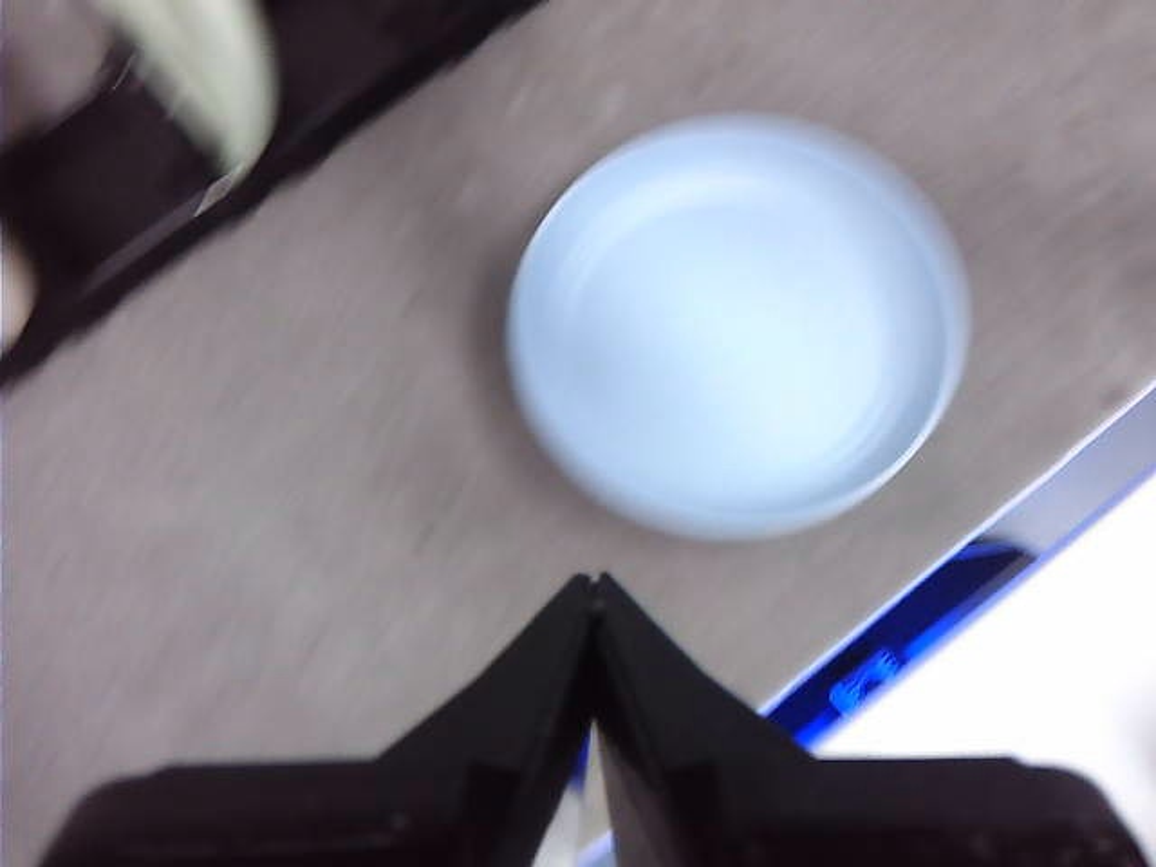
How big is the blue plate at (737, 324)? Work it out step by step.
Physical span: about 21.7 cm
Opposite edges: (614, 509), (857, 146)
Span in the image = sqrt((857 - 614)^2 + (509 - 146)^2) = 437 px
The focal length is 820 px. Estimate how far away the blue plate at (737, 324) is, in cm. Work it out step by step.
Distance from the camera = focal length * physical span / span in the image = 820 * 21.7 / 437 = 40.7 cm
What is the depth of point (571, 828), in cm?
33.8
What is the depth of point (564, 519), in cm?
37.8
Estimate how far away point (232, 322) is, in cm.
42.3
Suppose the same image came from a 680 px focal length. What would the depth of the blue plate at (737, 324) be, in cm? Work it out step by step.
Distance from the camera = focal length * physical span / span in the image = 680 * 21.7 / 437 = 33.8 cm
